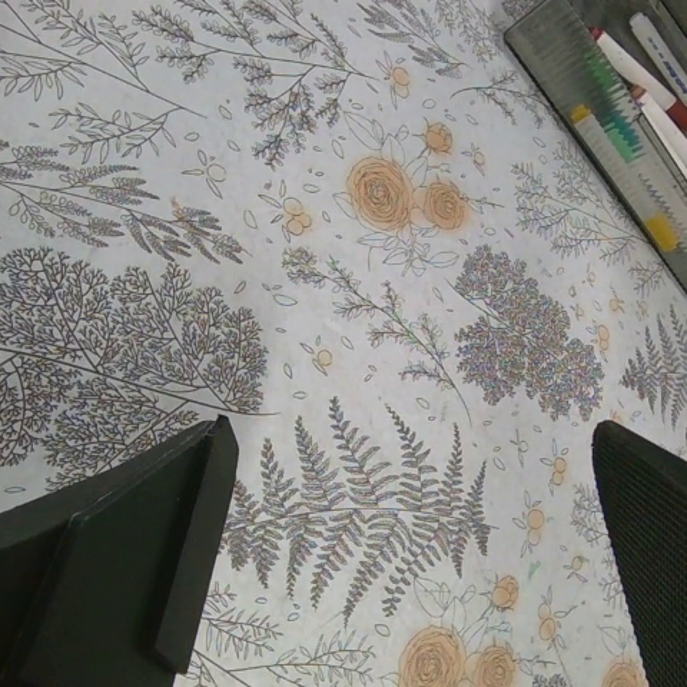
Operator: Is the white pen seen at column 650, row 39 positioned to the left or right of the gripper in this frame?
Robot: I'd say right.
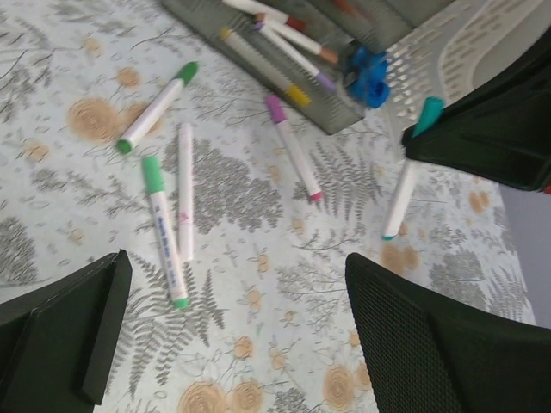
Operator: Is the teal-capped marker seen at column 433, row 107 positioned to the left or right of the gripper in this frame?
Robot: I'd say right.
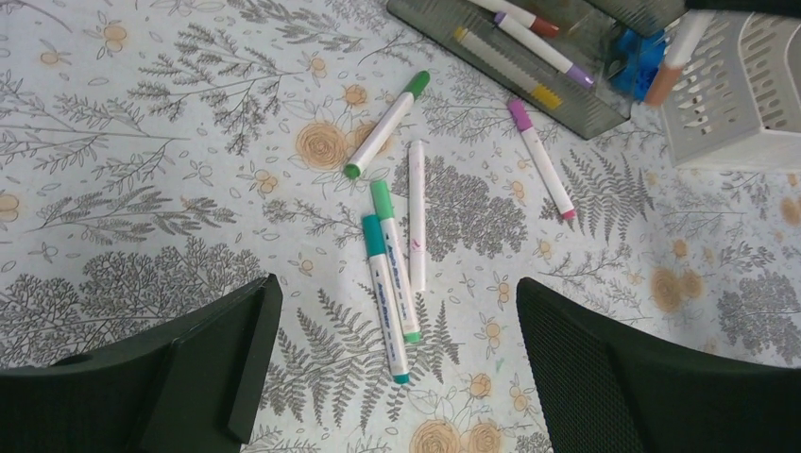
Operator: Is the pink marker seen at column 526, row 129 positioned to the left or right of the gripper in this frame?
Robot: I'd say right.
